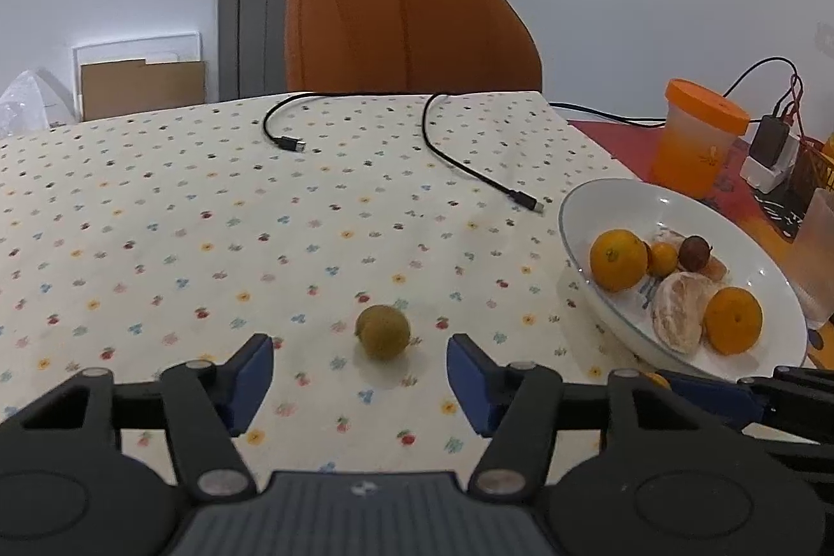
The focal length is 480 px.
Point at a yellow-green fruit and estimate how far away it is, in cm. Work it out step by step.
Pixel: (383, 328)
Edge pixels: (369, 307), (398, 354)
Apparent size = √((398 − 369)² + (354 − 307)²) = 55 px
Physical size ≈ 2.7 cm
Depth = focal length × physical size / apparent size = 480 × 2.7 / 55 = 23.6 cm
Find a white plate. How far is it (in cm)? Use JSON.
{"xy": [596, 206], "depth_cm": 30.8}
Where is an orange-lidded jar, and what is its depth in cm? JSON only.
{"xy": [705, 123], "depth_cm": 36.3}
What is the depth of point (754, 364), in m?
0.216
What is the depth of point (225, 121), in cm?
41.9
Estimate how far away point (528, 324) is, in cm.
25.1
